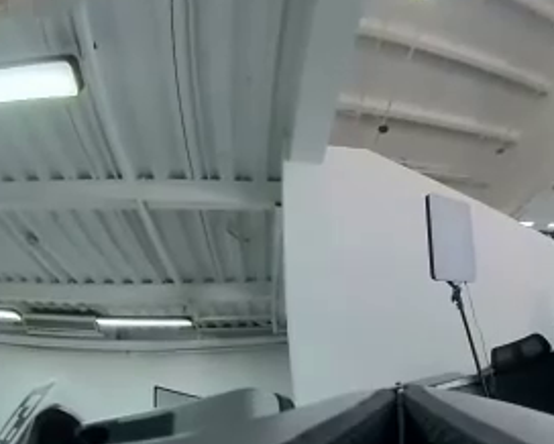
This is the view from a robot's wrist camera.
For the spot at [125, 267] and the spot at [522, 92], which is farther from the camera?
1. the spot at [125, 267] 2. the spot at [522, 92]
2
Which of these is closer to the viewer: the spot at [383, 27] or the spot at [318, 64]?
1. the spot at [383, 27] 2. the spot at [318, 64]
2
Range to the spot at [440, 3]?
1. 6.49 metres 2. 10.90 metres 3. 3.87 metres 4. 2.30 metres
3
